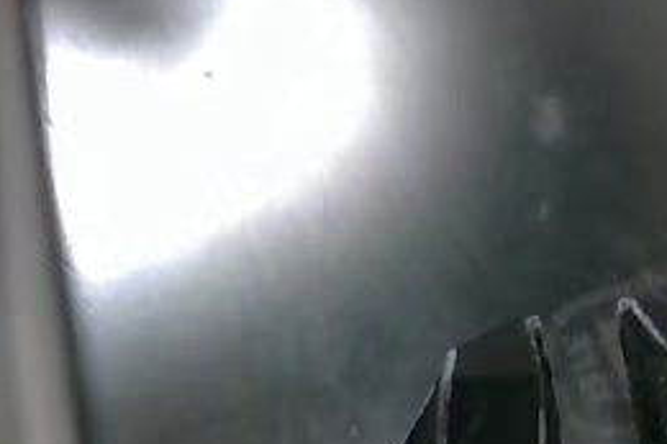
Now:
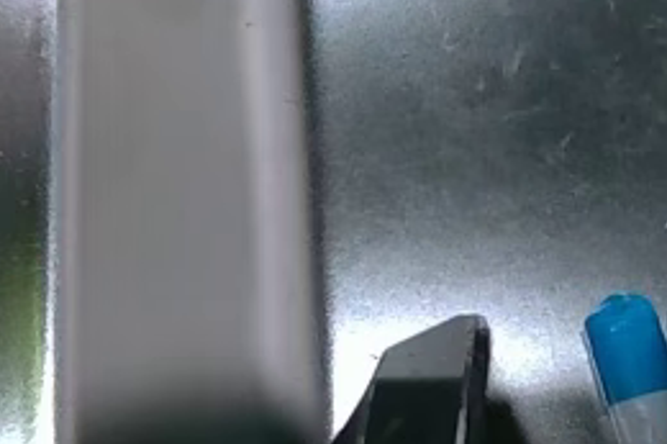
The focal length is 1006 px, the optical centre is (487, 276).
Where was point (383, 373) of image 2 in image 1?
on the gripper
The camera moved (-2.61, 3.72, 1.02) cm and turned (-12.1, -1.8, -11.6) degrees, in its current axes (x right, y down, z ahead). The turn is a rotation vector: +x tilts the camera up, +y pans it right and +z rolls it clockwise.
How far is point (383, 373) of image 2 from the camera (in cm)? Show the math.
Same point in image 1: it moves with the camera, so can't triangulate
Depth by eye ≈ 8.5 cm
